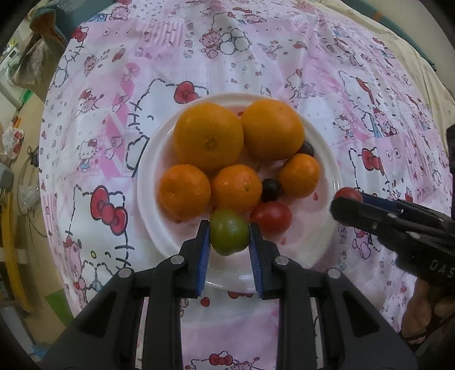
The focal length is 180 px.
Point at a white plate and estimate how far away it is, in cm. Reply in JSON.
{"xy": [307, 239], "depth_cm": 14.7}
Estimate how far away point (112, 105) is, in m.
0.158
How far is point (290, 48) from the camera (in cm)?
22.6
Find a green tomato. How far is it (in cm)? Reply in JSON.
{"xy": [229, 231], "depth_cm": 10.6}
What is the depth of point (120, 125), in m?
0.156
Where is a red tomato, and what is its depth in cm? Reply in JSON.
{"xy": [273, 217], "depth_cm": 14.2}
